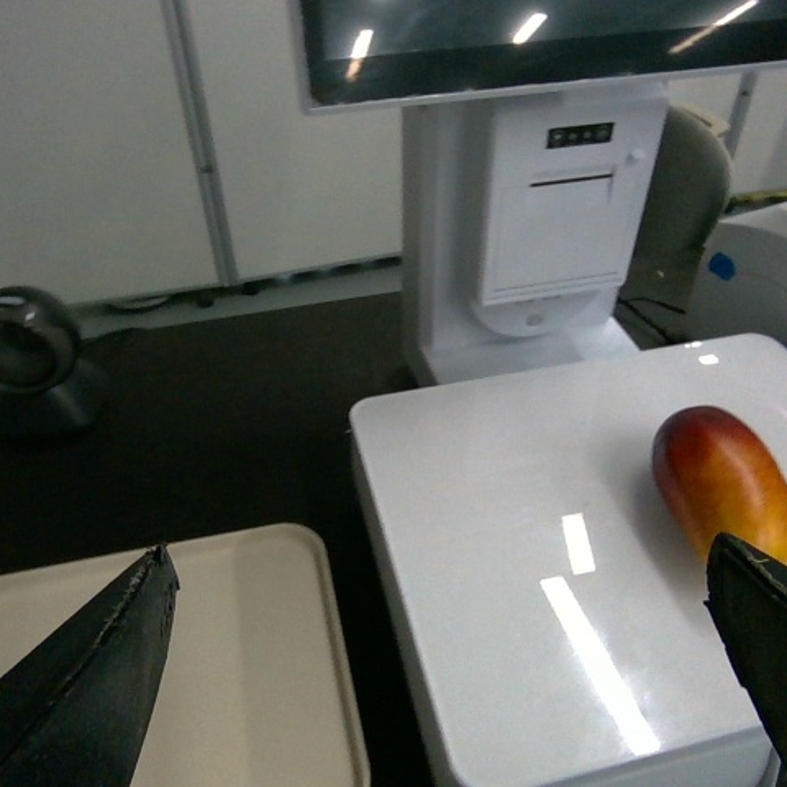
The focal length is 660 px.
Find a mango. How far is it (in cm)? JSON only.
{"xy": [725, 479], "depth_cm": 35.2}
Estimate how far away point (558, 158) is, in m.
0.447
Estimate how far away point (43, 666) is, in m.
0.073
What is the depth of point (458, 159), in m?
0.467
